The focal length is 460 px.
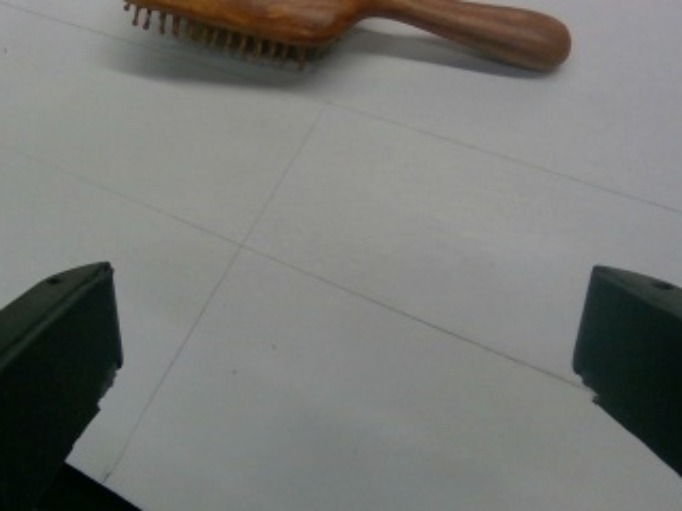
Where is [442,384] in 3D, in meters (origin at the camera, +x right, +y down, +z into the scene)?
(0.039, 0.050, 0.185)

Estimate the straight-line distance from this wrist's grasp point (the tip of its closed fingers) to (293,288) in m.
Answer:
0.091

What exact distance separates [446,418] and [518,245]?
0.082 metres

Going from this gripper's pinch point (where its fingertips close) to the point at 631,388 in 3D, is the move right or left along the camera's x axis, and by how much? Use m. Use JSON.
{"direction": "right", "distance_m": 0.050}

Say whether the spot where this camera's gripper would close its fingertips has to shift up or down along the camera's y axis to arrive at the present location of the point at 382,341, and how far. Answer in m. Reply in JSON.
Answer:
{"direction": "down", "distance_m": 0.029}

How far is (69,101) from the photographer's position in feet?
0.808

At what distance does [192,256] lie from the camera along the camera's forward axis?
0.677ft

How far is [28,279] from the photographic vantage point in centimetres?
20.1

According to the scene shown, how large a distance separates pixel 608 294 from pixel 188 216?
17.8cm

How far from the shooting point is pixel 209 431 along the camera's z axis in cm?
17.6

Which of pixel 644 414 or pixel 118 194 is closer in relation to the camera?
pixel 644 414

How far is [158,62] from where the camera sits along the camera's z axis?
25.8 centimetres

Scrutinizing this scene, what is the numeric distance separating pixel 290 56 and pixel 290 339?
16.1 centimetres

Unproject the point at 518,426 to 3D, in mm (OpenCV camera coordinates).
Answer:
(66, 64, 179)

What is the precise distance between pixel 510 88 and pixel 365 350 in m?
0.158

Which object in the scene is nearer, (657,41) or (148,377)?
(148,377)

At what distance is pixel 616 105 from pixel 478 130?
7.1cm

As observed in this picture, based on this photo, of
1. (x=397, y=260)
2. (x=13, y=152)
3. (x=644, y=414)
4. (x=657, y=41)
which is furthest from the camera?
(x=657, y=41)

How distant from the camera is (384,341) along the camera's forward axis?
0.628 feet

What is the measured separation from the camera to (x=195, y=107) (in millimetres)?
244

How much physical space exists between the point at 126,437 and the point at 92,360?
11.9 centimetres

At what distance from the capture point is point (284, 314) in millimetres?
196

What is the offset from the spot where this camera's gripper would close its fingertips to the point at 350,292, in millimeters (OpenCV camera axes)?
(5, 10, 87)

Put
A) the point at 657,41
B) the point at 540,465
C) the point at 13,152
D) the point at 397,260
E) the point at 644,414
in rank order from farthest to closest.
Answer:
the point at 657,41, the point at 13,152, the point at 397,260, the point at 540,465, the point at 644,414

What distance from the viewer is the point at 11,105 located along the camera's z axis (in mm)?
245

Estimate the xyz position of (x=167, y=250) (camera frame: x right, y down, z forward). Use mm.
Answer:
(-80, -2, 208)

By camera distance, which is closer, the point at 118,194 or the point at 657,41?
the point at 118,194
